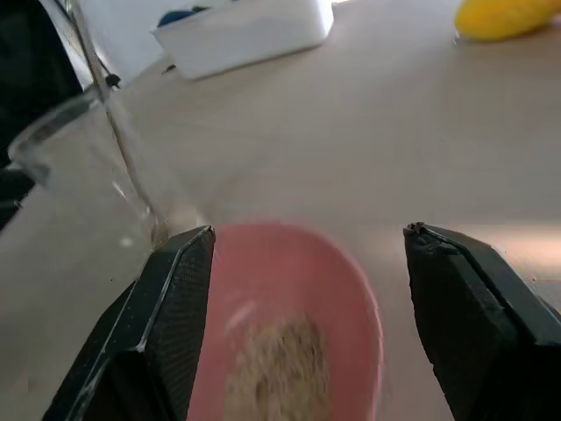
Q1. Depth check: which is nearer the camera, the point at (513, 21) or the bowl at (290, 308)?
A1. the bowl at (290, 308)

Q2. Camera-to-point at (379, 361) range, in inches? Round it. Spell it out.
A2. five inches

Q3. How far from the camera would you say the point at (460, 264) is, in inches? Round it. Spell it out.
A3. three inches

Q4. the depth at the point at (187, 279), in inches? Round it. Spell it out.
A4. three inches

